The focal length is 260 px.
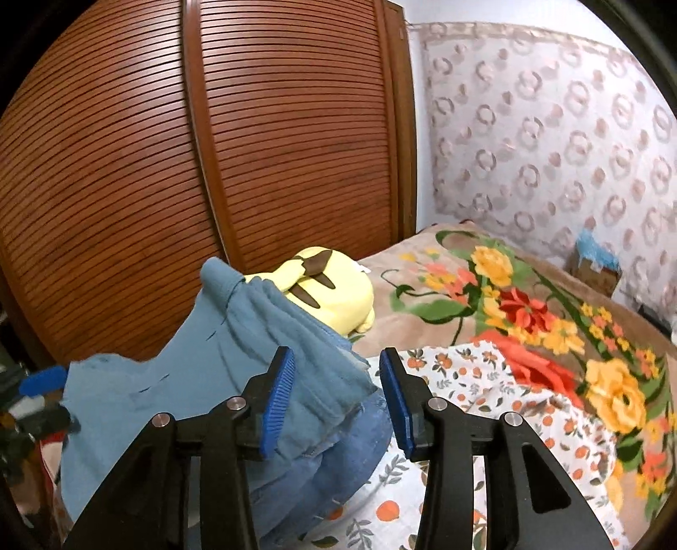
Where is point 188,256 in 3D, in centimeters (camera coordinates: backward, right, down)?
(-73.4, -46.8, -10.5)

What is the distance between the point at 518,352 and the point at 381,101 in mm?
1095

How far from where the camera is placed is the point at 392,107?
98.7 centimetres

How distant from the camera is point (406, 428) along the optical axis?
0.244 feet

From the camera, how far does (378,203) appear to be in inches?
46.00

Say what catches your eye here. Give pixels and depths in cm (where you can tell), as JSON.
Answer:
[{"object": "orange-print sheet", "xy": [487, 406], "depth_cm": 43.1}, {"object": "flowered blanket", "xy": [529, 313], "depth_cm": 66.9}, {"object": "jeans", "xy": [339, 461]}, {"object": "cardboard box", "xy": [595, 267]}]

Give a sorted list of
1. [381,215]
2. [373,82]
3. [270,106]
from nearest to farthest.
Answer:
[270,106]
[373,82]
[381,215]

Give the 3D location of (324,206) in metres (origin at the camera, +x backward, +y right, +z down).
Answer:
(-0.980, -0.045, -0.320)

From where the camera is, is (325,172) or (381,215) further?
(381,215)

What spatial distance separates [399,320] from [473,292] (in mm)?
290

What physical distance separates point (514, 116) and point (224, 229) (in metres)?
1.608

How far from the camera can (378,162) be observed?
1.065 m

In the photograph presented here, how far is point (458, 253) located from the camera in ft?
2.972

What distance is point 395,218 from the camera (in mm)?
1304

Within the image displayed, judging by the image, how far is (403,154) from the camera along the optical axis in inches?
46.48

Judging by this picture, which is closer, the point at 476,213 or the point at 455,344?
the point at 455,344

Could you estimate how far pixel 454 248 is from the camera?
92.6 centimetres

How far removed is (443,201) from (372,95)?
104.0 cm
